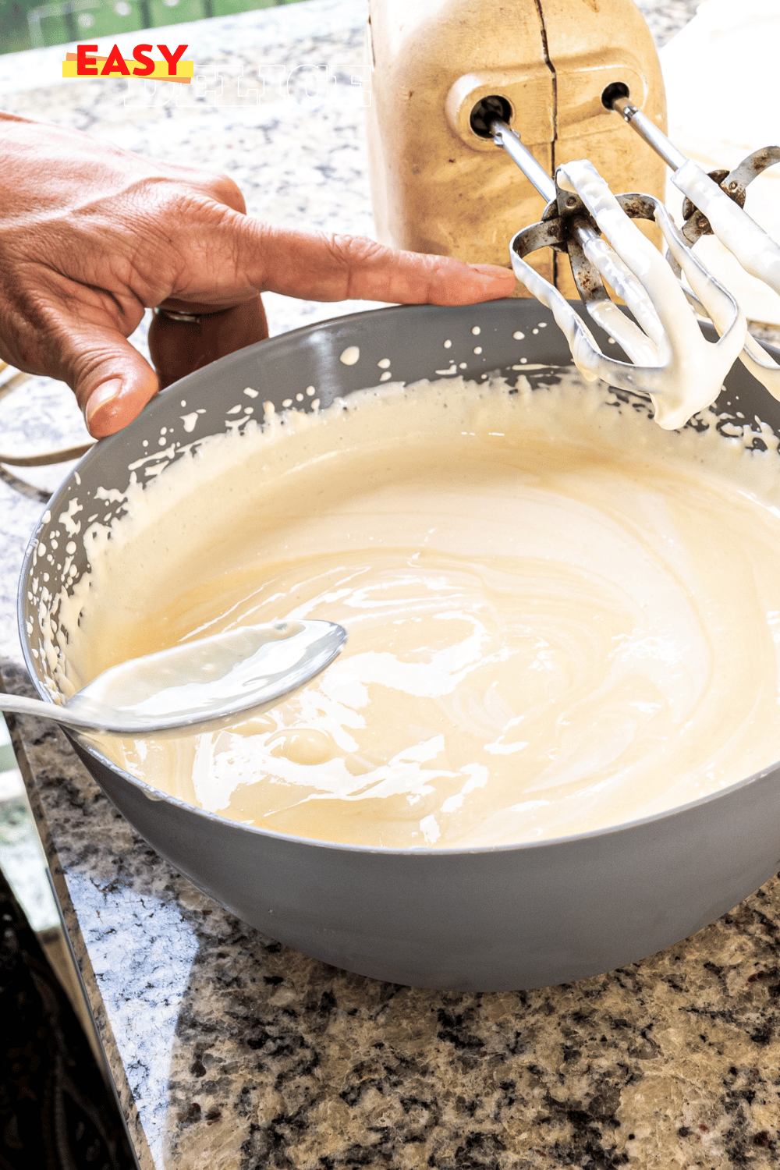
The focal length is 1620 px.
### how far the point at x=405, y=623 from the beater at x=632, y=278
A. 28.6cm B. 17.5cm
B.

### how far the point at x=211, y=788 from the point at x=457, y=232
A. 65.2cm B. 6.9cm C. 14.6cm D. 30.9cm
D.

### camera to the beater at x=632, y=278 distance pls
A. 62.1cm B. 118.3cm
A.

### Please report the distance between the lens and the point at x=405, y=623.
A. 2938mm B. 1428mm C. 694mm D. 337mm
C.

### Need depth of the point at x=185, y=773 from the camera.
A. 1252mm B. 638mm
B.

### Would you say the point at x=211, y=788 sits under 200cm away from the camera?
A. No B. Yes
B.

